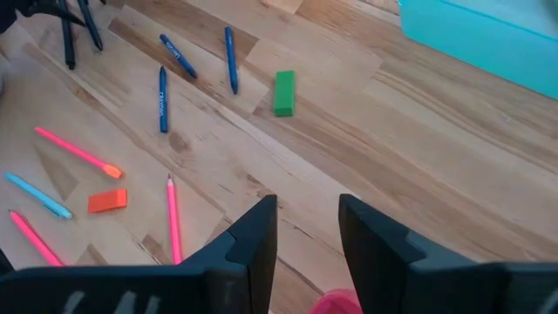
Q: left or right to line up w/ the slim pen at <163, 110>?
A: left
Q: Question for the scene: gripper goes 20 in ahead in its facing direction — is the slim pen at <163, 110> still beyond it? (yes/no)
A: No.
